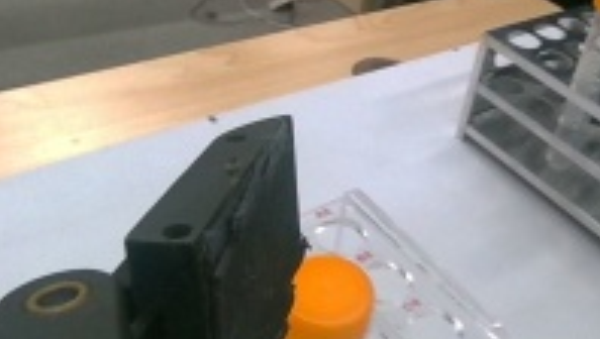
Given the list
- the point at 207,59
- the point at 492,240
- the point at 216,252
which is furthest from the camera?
the point at 207,59

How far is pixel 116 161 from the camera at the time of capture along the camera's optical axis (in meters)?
0.357

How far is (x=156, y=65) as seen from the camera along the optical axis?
47.1 centimetres

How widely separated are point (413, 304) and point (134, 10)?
6.148ft

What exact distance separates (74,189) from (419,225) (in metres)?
0.167

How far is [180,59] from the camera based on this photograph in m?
0.480

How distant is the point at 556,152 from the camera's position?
0.348 metres

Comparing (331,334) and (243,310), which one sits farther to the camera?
(331,334)

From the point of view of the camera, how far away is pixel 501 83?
370mm

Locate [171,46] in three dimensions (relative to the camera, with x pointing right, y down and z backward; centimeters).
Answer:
(-32.3, -32.1, -181.0)

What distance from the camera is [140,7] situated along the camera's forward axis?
197.6cm

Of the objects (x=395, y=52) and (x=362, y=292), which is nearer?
(x=362, y=292)

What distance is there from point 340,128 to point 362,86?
0.051 m

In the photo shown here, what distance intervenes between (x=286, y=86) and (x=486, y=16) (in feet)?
0.757

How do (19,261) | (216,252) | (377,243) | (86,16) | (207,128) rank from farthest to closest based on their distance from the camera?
(86,16), (207,128), (19,261), (377,243), (216,252)

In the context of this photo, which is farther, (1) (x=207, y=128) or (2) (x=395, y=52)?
(2) (x=395, y=52)

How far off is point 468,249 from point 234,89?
0.678ft

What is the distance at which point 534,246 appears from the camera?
32.8 cm

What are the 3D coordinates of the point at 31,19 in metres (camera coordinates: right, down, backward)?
(-0.672, -0.389, -1.855)

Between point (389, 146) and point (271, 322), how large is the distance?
0.298m

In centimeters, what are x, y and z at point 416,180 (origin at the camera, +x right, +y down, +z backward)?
(6.5, 0.6, -36.2)

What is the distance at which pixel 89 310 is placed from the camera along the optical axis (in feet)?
0.231

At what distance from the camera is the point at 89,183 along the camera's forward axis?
0.344 meters
